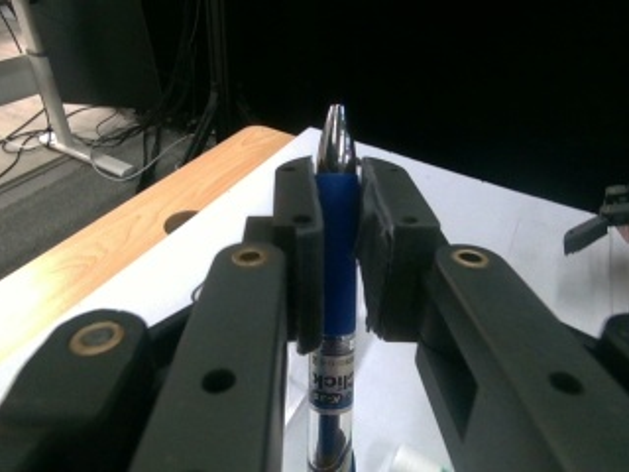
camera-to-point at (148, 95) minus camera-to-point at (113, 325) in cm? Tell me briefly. The gap is 162.8 cm.
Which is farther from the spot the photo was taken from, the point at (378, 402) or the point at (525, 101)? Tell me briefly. The point at (525, 101).
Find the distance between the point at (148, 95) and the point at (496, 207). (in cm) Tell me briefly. I get 157.4 cm.
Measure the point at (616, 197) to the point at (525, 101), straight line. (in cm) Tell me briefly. I get 84.2 cm.
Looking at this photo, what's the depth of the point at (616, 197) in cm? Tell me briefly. 37.7 cm, roughly.
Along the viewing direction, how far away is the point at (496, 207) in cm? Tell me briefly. Estimated at 49.9 cm.
